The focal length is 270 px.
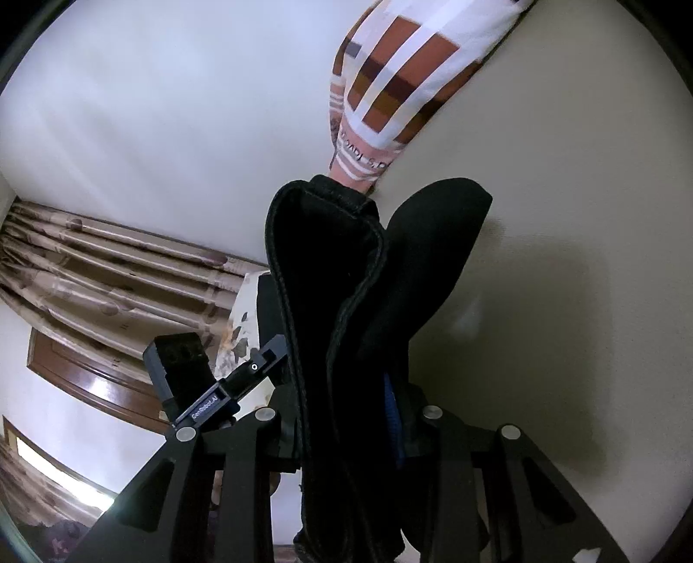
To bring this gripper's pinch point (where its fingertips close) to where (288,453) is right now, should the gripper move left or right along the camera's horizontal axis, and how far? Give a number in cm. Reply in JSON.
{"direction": "left", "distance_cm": 2.0}

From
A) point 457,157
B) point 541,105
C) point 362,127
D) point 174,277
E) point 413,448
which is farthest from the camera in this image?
point 174,277

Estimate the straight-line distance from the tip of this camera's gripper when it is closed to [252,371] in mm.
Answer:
120

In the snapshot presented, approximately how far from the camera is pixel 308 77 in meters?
0.42

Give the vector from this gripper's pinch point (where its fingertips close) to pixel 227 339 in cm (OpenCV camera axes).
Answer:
(-47.2, 13.9, 83.7)

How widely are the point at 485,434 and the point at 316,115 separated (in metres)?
0.66

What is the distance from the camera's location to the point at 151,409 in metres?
1.02

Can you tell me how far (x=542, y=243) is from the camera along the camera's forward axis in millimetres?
135

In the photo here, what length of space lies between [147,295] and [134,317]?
0.527ft

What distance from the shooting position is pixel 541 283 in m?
0.13

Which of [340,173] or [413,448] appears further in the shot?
[340,173]

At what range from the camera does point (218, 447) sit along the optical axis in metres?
0.07

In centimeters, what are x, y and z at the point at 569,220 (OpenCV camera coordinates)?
(13.3, -4.4, 11.5)

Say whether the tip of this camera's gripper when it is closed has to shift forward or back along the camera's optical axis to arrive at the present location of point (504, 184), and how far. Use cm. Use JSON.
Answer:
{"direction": "forward", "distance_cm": 4.3}

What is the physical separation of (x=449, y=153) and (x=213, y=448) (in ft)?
1.02

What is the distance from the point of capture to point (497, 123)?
184 millimetres

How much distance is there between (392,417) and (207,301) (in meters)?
1.23

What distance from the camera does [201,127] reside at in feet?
1.83

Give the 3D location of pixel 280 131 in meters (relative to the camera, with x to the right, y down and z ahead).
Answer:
(-0.173, -0.414, 0.577)

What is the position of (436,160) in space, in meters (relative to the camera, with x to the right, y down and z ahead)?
(0.102, -0.154, 0.269)

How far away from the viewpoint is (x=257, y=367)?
21.3 cm

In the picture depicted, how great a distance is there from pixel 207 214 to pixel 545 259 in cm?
110.5

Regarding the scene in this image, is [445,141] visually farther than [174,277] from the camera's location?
No

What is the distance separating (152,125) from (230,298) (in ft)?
2.75

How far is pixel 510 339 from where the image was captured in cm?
14.5

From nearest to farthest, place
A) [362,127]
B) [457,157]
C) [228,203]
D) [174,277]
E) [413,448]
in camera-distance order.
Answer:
1. [413,448]
2. [457,157]
3. [362,127]
4. [228,203]
5. [174,277]

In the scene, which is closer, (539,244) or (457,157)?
(539,244)
